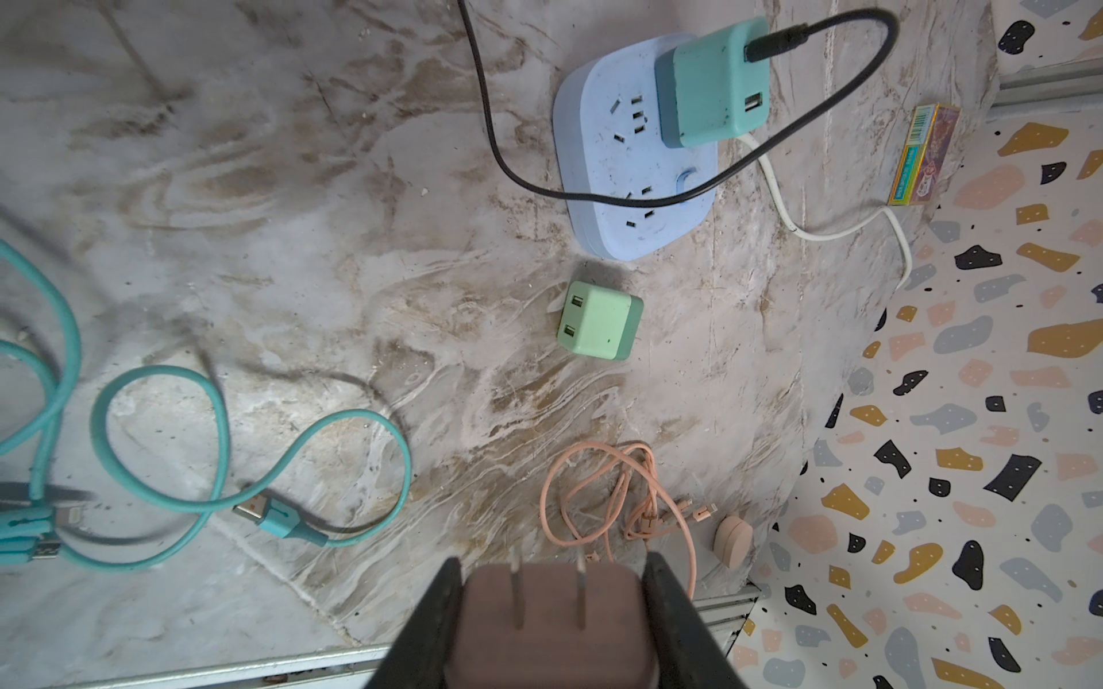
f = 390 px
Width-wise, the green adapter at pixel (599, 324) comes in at 5 centimeters.
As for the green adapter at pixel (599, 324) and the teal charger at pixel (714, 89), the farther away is the green adapter.
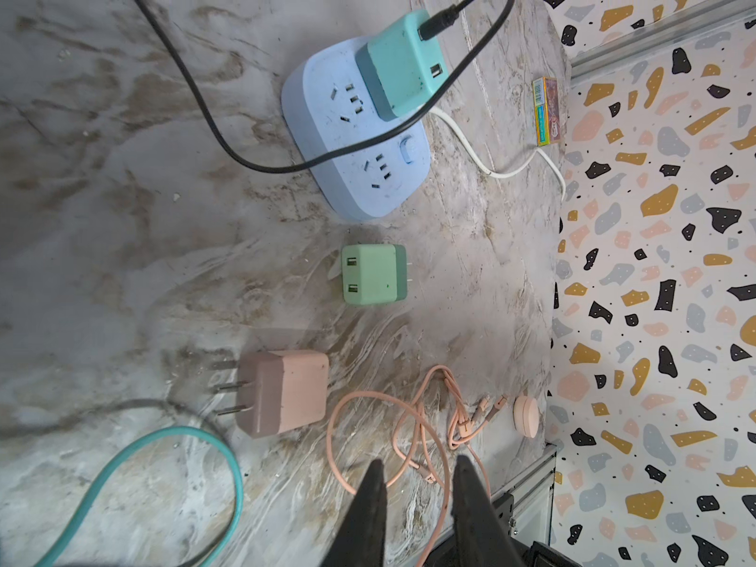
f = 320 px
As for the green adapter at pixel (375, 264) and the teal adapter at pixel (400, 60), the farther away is the green adapter.
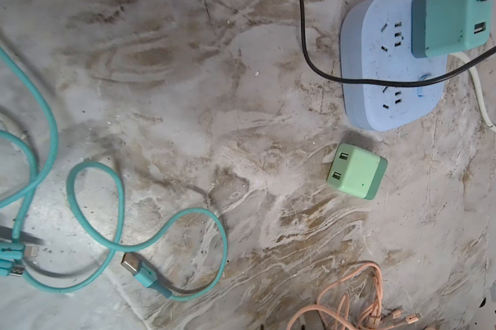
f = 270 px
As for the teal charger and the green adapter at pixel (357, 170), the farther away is the green adapter.
